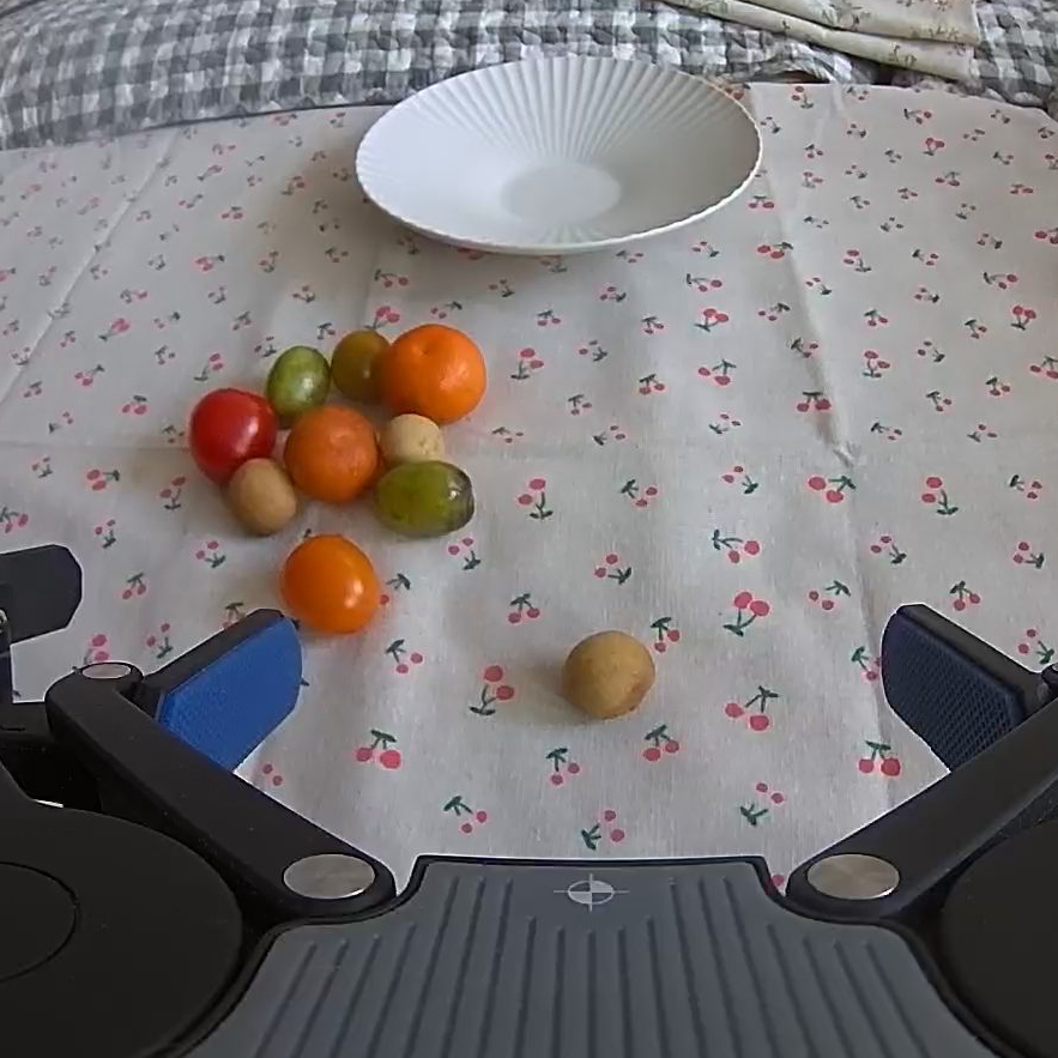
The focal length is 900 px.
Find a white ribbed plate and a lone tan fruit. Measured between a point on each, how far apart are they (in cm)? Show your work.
White ribbed plate: pixel (558, 157), depth ≈ 50.4 cm
Lone tan fruit: pixel (611, 673), depth ≈ 25.9 cm
Offset in the image plane ≈ 22.3 cm
Depth offset = 50.4 − 25.9 = 24.5 cm
Total distance = √(offset in the image plane² + depth offset²) = √(22.3² + 24.5²) = 33.1 cm
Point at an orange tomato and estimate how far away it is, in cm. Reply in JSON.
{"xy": [328, 582], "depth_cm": 28.2}
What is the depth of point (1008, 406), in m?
0.35
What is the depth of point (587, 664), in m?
0.26
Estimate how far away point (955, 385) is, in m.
0.37
